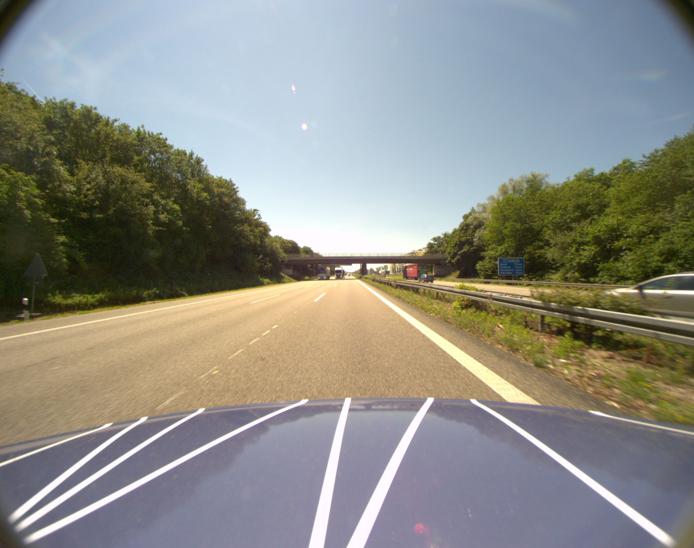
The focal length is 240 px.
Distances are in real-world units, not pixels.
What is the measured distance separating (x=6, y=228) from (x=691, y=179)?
46.9 meters

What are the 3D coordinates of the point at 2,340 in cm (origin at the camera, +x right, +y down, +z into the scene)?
(-1021, 187, 720)

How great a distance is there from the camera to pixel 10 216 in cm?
1214

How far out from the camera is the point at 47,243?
13443 mm

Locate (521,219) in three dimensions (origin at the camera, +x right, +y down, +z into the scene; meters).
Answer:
(30.02, -9.97, 42.33)

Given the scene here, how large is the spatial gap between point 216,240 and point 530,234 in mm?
46909

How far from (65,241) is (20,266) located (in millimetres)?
2554

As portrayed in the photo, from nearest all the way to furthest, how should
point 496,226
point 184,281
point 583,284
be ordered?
point 184,281
point 583,284
point 496,226

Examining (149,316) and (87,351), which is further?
(149,316)

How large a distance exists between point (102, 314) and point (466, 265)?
211 feet

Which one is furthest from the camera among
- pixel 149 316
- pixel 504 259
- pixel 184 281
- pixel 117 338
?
pixel 504 259

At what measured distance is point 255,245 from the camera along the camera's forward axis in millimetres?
49727

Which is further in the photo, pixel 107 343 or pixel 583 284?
pixel 583 284

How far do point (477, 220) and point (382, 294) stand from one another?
53.0 meters

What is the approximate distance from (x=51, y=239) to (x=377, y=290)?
841 inches

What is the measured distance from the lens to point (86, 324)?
30.9 feet

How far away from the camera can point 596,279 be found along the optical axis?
2659 cm

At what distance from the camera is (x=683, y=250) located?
61.4ft

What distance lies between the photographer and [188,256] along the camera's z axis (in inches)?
1053

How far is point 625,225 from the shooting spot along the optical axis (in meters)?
25.0

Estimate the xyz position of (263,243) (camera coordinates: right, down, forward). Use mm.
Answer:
(-18395, -7301, 52937)

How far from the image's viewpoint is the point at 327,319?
8950 millimetres

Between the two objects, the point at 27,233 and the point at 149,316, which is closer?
the point at 149,316
